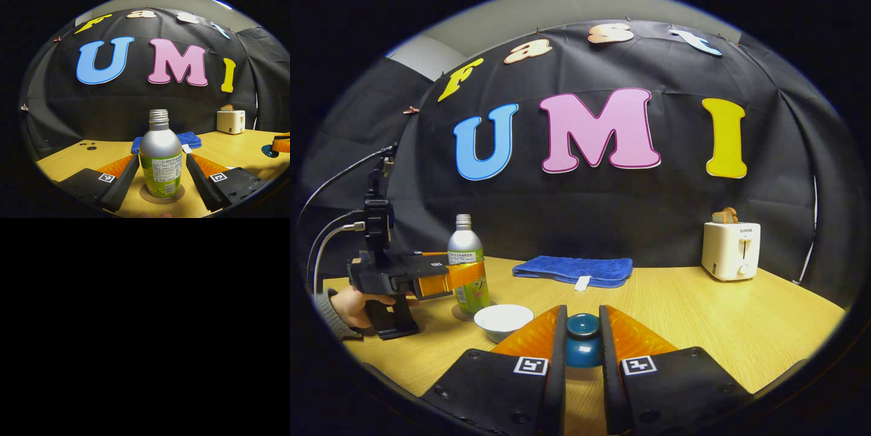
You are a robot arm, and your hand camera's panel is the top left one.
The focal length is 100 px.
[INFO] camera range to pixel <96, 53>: 37.4 cm
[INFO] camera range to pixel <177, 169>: 10.1 cm
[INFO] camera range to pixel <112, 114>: 43.8 cm
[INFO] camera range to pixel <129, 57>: 39.6 cm
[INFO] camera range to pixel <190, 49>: 40.6 cm
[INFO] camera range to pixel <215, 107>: 48.0 cm
